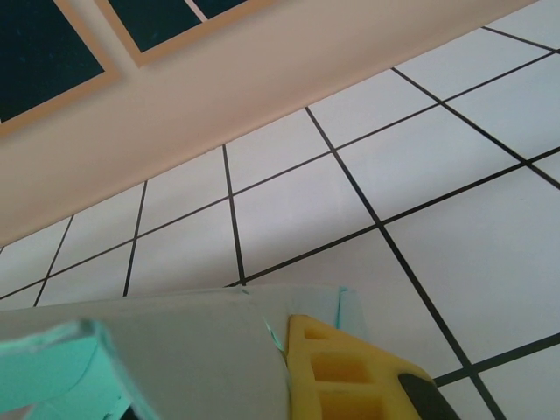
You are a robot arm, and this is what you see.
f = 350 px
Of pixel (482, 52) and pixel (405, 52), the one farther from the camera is pixel (405, 52).
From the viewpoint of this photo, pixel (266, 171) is 320 millimeters away.
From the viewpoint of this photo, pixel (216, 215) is 302 millimeters away.
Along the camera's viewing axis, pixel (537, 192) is 200 millimeters out.
